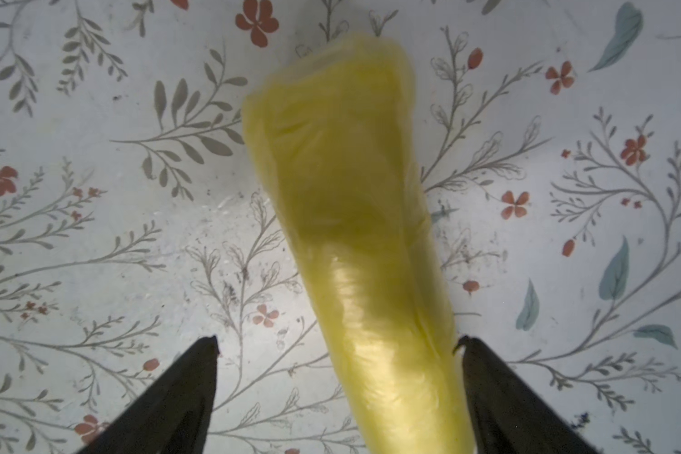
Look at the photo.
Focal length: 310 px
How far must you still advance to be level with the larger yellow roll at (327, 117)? 2.2 cm
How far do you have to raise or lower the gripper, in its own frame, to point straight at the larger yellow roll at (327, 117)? 6.4 cm up
